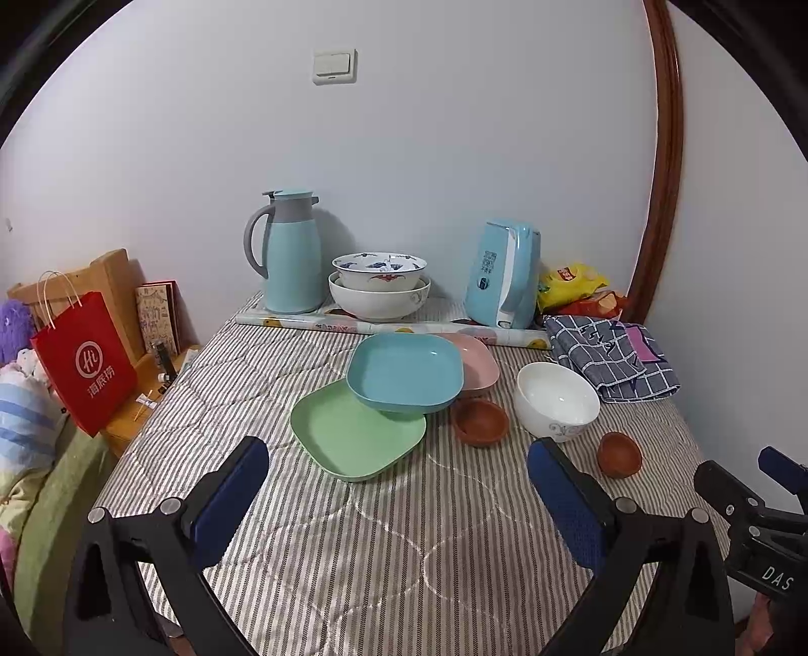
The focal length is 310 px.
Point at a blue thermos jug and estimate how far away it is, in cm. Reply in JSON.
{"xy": [290, 269], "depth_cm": 55.0}
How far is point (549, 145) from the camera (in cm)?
51.0
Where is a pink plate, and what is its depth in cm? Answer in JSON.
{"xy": [481, 370], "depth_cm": 47.7}
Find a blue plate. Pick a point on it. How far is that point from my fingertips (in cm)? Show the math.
Where the fingertips would meet: at (398, 431), depth ≈ 13.1 cm
Blue plate: at (397, 372), depth ≈ 41.9 cm
Forward = object depth − fingertip depth = 41.9 − 13.1 = 28.8 cm
Right of the fingertips ≈ -0.3 cm
Down from the fingertips ≈ -0.6 cm
Total distance = √(forward² + right² + down²) = √(28.8² + (-0.3)² + (-0.6)²) = 28.8 cm
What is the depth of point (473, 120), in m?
0.499
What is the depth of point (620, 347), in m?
0.484
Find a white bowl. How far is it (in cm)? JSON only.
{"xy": [556, 401], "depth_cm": 39.7}
